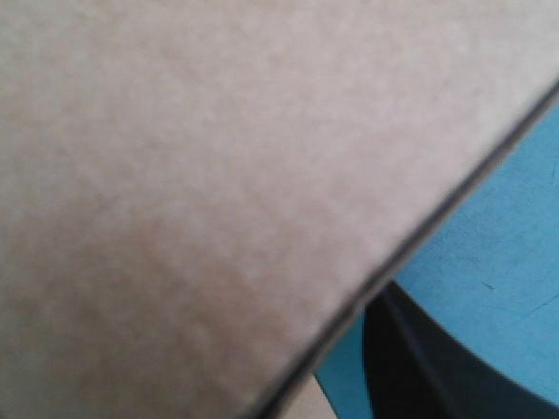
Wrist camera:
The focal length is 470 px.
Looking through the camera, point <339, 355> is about 23.7 cm away.
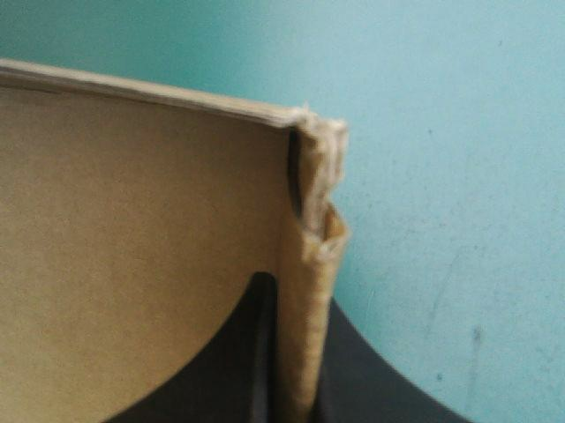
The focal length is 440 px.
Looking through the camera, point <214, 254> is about 15.6 cm away.
